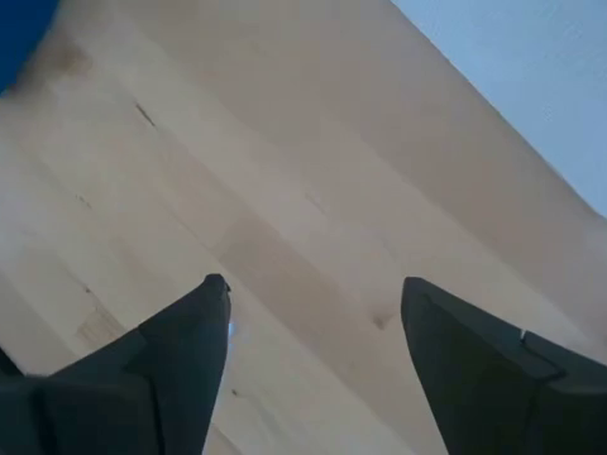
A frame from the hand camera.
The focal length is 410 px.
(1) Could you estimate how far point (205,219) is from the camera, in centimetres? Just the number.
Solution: 31.9
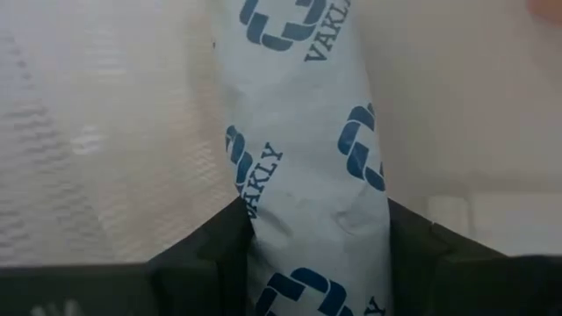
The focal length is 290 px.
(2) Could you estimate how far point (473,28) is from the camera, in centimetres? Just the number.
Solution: 15.4
